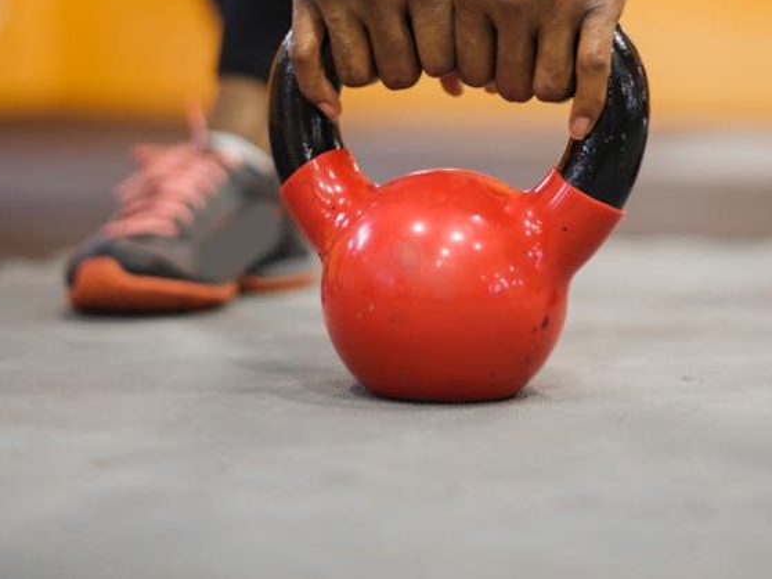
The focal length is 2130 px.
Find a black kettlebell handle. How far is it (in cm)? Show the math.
Pixel: (577, 164)
Edge pixels: (269, 118), (645, 132)
Size in pixels = √((645 − 269)² + (132 − 118)²) = 376 px
Real size ≈ 17.7 cm
Distance from the camera = focal length × real size / size in pixels = 2130 × 17.7 / 376 = 100.3 cm
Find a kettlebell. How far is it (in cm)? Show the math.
Pixel: (454, 244)
Edge pixels: (324, 273), (621, 211)
Size in pixels = √((621 − 324)² + (273 − 211)²) = 303 px
Real size ≈ 14.3 cm
Distance from the camera = focal length × real size / size in pixels = 2130 × 14.3 / 303 = 100.5 cm
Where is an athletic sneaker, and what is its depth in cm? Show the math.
Pixel: (191, 232)
Edge pixels: (67, 280), (277, 201)
Size in pixels = √((277 − 67)² + (280 − 201)²) = 224 px
Real size ≈ 13.7 cm
Distance from the camera = focal length × real size / size in pixels = 2130 × 13.7 / 224 = 130.3 cm
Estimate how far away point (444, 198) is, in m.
1.012
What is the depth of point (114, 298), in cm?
124.3
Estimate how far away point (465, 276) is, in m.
0.984
